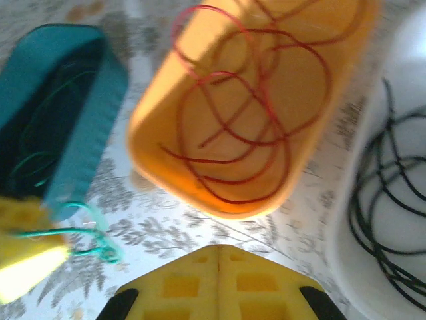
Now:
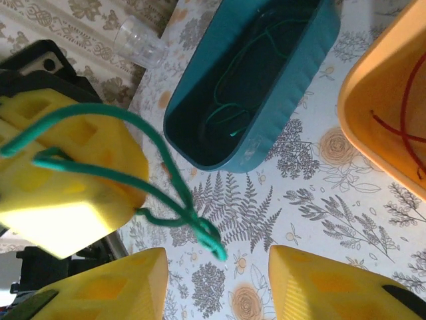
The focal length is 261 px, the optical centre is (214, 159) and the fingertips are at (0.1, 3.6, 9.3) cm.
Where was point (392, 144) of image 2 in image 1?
[179, 166]
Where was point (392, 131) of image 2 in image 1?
[177, 157]
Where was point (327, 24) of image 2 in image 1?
[114, 75]
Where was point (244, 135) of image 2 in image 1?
[50, 182]
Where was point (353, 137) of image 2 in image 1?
[141, 166]
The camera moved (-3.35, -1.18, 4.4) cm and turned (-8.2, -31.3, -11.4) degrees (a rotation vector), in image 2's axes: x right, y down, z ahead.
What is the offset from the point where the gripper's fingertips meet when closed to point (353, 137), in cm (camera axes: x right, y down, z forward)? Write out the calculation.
In image 1: (141, 166)
Lens distortion: small
Corrected for the turn = (141, 166) rotated by (8.2, 31.3, 11.4) degrees = (290, 128)
Parallax in x = 290 − 353 = -63 px
Pixels from centre = 290 − 214 = 76 px
Depth = (focal length × move right − pixels from centre × move ahead) / parallax = (261 × (-3.35) − 76 × 4.4) / (-63) = (-874.35 − 334.4) / (-63) = -1208.75 / (-63) = 19.2 cm
Right of the camera = (x − centre x) × depth / focal length = (353 − 214) × 19.2 / 261 = 10.2 cm
Down from the camera = (y − centre y) × depth / focal length = (137 − 159) × 19.2 / 261 = -1.6 cm
Offset = (right, down, depth) − fingertips = (10.2, -1.6, 19.2) − (0.1, 3.6, 9.3) = (10.1, -5.2, 9.9) cm
Between the fingers? no
